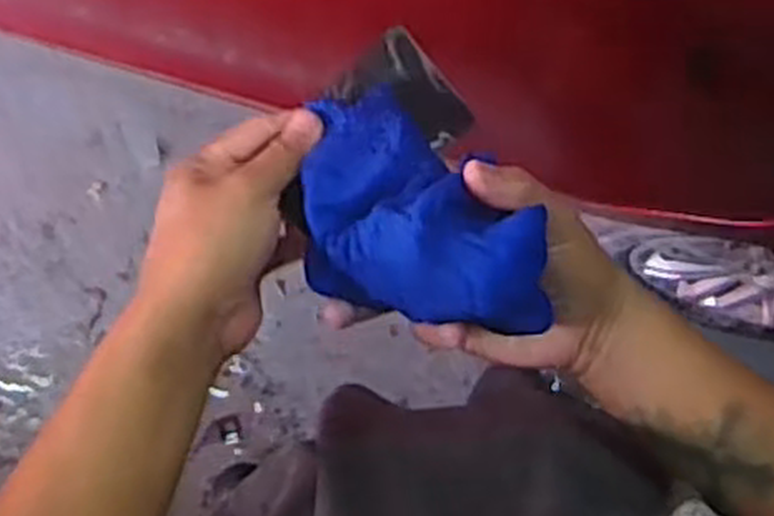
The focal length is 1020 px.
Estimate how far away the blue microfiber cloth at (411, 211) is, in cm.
51.4
